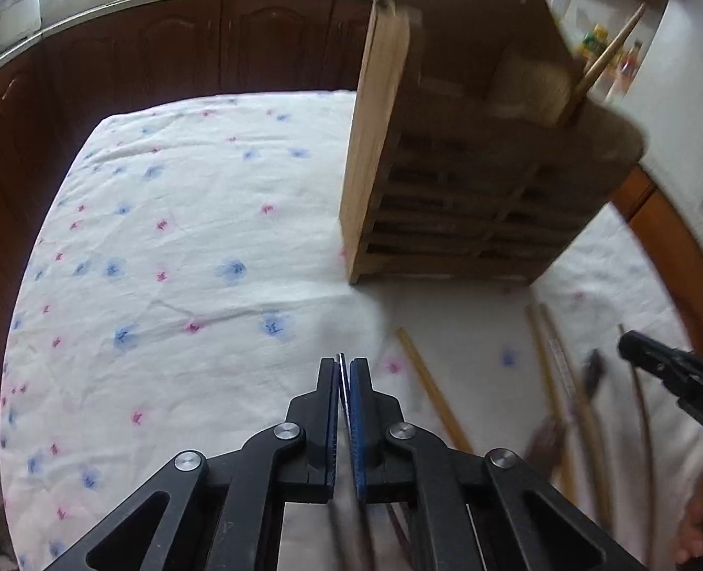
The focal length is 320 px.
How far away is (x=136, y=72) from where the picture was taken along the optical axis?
0.80 metres

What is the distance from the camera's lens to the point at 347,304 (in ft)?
0.64

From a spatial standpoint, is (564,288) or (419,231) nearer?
(419,231)

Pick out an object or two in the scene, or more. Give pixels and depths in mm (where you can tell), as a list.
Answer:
- floral tablecloth [171,254]: 191 mm
- thin metal utensil [343,363]
- wooden utensil holder [470,180]: 143 mm

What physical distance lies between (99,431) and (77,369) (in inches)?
1.63

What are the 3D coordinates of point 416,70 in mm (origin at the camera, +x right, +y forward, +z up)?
(23, 95, 75)

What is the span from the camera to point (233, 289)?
7.35 inches

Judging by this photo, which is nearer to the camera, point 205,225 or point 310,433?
point 310,433

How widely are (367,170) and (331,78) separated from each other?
115.2 centimetres

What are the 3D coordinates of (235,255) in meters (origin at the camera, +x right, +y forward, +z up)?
(-0.074, 0.200, 0.019)

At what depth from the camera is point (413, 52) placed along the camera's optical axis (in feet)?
0.29

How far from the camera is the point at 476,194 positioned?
0.15 meters

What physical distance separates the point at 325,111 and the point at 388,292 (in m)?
0.24

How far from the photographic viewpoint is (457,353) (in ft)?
0.63

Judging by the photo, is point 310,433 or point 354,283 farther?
point 354,283

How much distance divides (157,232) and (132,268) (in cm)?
3.4

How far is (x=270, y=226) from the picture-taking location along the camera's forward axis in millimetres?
219

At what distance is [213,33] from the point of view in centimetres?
78.1
